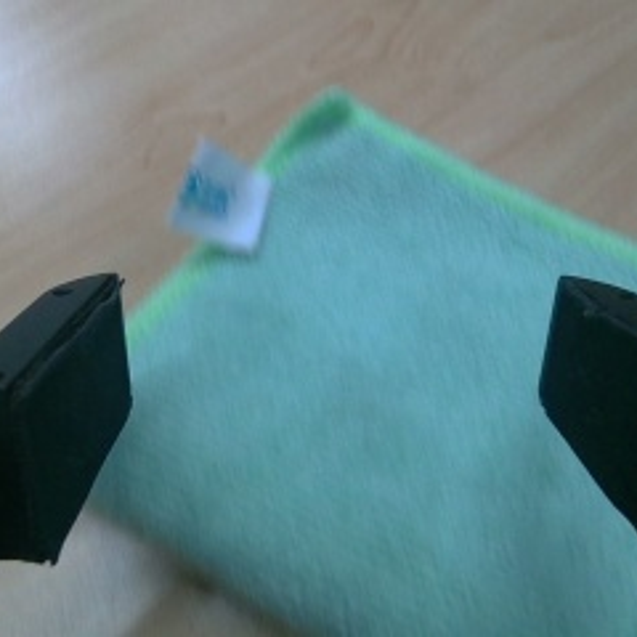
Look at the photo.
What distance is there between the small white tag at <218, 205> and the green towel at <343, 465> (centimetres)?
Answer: Roughly 8.2 centimetres
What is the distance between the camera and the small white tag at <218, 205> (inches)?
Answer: Roughly 6.5 inches
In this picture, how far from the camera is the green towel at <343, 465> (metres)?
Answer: Roughly 0.131 metres
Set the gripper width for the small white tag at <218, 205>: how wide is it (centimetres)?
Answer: Roughly 2.7 centimetres
